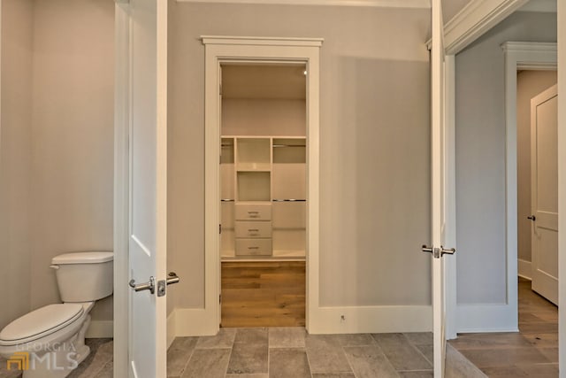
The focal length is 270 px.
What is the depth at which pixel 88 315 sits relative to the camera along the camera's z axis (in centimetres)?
211

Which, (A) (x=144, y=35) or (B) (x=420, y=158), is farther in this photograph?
(B) (x=420, y=158)

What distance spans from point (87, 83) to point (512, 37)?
3632mm

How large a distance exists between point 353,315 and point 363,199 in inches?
40.1

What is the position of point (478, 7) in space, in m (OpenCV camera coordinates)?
(1.27, -1.18, 1.76)

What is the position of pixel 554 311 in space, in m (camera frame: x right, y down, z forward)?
(2.66, 1.20, 2.65)

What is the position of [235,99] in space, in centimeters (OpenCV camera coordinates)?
(-85, -161, 488)

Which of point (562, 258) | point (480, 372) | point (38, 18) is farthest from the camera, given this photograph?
point (38, 18)

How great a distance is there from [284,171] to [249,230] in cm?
125

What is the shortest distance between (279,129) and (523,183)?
12.1 ft

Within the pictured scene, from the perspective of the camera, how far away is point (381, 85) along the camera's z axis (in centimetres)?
241

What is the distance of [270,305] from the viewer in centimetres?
289

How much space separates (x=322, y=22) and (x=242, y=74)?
5.77 feet

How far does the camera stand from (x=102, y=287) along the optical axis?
6.87 ft

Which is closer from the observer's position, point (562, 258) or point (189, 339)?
point (562, 258)

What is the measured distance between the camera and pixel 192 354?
204 cm

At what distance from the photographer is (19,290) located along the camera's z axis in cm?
209

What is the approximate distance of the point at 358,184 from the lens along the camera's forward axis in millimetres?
2412

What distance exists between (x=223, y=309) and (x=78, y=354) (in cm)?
122

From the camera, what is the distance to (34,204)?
2205 millimetres

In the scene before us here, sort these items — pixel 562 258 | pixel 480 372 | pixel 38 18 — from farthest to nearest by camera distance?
1. pixel 38 18
2. pixel 480 372
3. pixel 562 258

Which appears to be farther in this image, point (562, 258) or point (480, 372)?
point (480, 372)

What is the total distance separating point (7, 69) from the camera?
199 cm
